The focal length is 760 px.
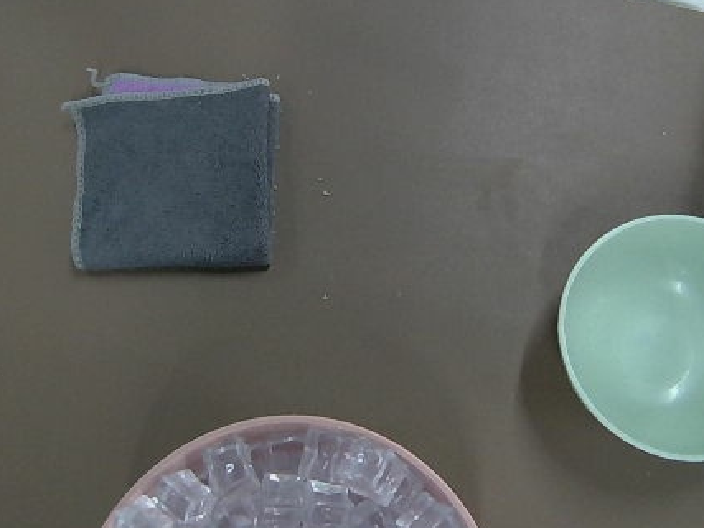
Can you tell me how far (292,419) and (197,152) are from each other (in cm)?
20.5

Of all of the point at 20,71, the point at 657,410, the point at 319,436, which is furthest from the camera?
the point at 20,71

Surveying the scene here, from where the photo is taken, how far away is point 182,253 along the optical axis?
1.565 feet

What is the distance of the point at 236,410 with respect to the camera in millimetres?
465

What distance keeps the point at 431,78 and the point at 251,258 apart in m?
0.170

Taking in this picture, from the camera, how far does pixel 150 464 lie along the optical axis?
46.0 centimetres

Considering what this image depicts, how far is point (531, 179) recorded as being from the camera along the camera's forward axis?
1.604 feet

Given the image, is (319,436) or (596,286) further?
(596,286)

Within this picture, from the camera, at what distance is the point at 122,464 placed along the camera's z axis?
0.460 metres

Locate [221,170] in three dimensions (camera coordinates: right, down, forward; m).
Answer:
(-0.083, -0.059, 0.488)

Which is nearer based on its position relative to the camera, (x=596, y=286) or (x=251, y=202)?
(x=596, y=286)

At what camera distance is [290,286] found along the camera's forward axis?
0.480 m

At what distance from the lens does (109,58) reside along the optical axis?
521 millimetres

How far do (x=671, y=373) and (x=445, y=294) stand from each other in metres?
0.143

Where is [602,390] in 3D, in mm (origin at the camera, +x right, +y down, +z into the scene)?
(145, 73, 436)

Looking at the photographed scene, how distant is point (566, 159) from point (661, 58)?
10.0 cm

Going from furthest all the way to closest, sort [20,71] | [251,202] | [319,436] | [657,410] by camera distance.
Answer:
[20,71] → [251,202] → [657,410] → [319,436]

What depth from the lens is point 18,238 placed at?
0.495 meters

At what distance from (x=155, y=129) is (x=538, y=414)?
300mm

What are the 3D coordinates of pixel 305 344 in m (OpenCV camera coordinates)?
(-0.028, 0.049, 0.472)

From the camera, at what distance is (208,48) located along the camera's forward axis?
20.45 inches

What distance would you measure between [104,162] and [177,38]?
100mm

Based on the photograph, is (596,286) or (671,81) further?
(671,81)
